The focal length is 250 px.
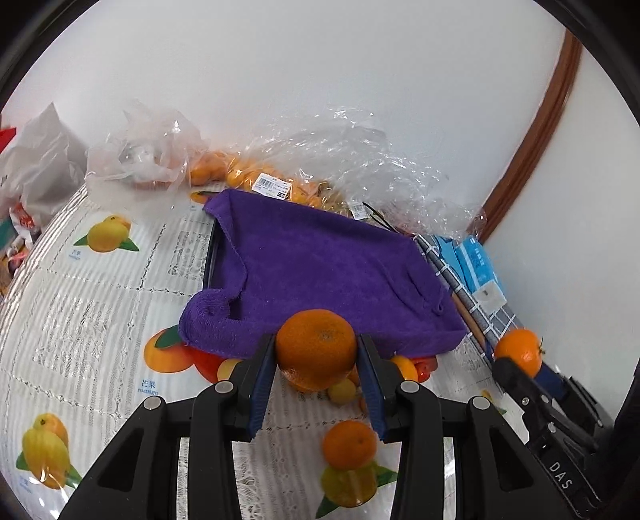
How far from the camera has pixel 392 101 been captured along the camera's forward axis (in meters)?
0.382

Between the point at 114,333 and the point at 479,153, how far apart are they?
31.12 inches

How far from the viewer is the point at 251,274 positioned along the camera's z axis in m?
0.251

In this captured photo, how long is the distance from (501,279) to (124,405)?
85.0 cm

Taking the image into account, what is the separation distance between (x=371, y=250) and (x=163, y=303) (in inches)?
12.19

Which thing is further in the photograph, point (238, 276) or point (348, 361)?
point (238, 276)

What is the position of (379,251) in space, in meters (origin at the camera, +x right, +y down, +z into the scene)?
(0.107, -0.044, 0.393)

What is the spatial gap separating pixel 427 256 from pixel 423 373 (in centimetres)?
23.1

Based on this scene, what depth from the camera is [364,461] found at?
0.457 ft

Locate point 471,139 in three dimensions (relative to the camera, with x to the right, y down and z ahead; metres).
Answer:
(0.396, -0.351, 0.454)

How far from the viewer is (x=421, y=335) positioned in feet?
0.808

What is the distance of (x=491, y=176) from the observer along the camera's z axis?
541 mm

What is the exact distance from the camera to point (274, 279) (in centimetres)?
26.2

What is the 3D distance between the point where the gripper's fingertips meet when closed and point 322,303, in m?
0.138

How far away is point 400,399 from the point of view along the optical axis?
7.2cm

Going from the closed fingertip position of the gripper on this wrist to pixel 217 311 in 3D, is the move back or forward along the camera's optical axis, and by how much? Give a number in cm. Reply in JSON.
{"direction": "forward", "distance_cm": 4.4}

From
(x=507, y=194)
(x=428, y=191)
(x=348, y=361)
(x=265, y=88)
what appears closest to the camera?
(x=348, y=361)

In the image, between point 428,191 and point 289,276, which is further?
point 428,191

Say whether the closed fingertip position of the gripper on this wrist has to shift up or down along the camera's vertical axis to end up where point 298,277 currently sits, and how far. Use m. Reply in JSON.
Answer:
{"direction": "up", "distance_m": 0.035}

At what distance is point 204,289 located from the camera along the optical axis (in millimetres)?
176

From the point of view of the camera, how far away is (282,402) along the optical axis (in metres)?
0.178

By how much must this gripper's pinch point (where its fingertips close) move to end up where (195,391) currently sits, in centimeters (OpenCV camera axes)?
(-8.9, 5.0, 2.4)

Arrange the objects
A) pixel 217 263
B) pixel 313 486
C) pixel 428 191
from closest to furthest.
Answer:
pixel 313 486 < pixel 217 263 < pixel 428 191

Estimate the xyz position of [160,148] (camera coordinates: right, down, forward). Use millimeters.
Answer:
(-165, -139, 198)

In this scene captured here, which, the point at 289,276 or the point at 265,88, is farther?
the point at 265,88

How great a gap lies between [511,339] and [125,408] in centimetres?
27.3

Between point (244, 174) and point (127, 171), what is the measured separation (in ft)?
0.674
